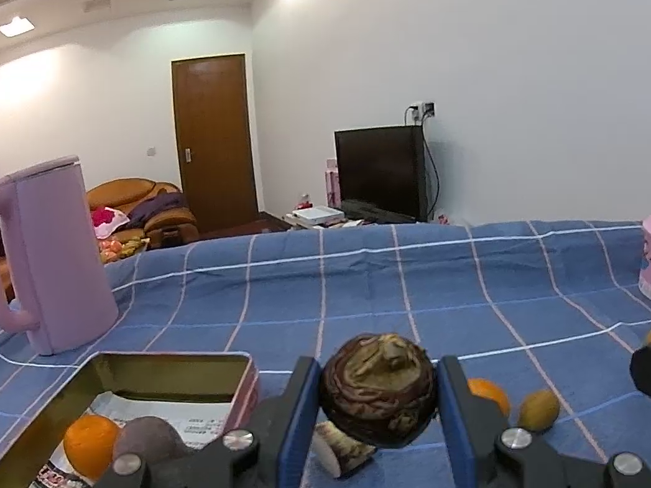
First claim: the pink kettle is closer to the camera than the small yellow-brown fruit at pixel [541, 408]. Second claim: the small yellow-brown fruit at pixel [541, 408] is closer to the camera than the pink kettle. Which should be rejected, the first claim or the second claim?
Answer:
the first claim
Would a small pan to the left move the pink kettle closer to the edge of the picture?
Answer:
no
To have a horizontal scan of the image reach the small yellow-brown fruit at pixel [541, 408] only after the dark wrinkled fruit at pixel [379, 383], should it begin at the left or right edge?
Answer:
left
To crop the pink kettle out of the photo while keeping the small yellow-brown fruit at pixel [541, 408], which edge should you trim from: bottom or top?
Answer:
top
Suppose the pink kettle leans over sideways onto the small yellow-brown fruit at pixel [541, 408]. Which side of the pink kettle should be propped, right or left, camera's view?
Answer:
right
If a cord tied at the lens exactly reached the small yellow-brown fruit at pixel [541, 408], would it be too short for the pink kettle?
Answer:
yes
